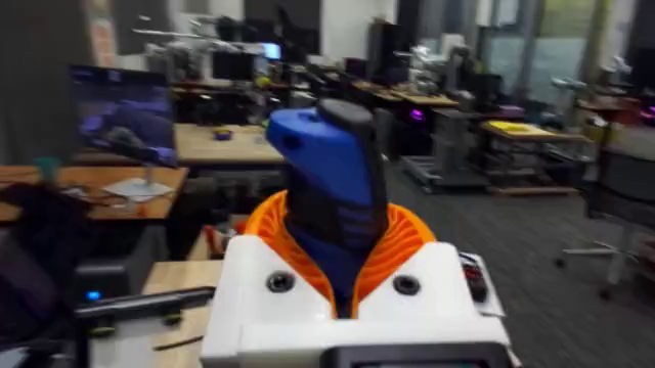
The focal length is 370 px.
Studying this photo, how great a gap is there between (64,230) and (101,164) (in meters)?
1.195

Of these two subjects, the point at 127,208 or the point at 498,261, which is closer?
the point at 127,208

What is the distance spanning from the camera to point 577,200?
11.735ft

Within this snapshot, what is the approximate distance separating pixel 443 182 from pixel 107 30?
10.460 feet

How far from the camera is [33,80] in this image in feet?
8.744

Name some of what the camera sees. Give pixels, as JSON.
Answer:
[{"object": "blue screwdriver", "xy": [326, 153]}]

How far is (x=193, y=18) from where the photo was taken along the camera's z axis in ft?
17.250

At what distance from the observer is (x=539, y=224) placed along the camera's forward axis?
3043mm

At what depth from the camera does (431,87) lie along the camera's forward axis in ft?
14.093

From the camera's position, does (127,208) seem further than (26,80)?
No

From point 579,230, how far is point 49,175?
3547 mm

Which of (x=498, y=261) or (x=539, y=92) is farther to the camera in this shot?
(x=539, y=92)

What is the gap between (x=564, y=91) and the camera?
13.109 ft

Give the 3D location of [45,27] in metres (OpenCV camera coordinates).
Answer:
(-1.975, -1.049, 2.577)

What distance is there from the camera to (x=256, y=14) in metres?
5.445

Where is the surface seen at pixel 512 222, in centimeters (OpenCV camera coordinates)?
(147.1, 35.7, 305.5)

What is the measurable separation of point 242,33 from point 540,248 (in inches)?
187.91

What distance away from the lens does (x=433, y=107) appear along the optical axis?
3986 millimetres
